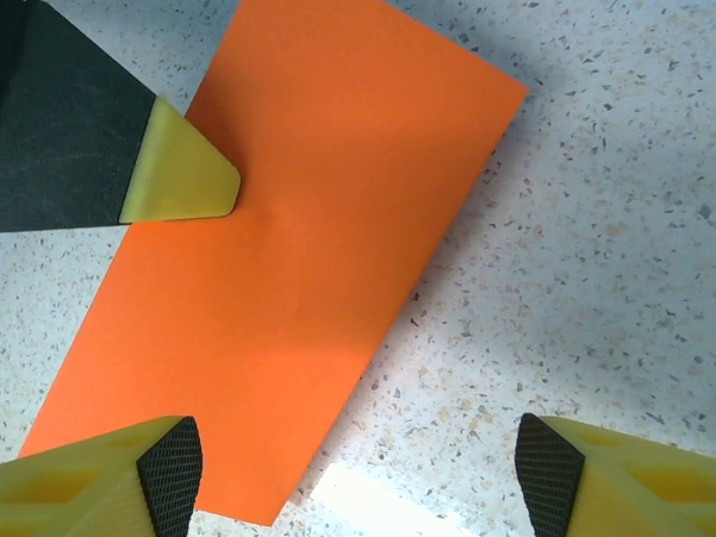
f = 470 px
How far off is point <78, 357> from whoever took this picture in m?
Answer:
0.158
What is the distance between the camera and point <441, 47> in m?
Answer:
0.149
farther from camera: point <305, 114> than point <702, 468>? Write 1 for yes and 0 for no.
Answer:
1
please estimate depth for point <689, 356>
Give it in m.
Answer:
0.148
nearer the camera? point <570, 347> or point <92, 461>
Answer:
point <92, 461>
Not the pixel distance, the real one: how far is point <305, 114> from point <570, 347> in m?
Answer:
0.120
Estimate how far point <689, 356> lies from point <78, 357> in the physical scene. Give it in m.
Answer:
0.202
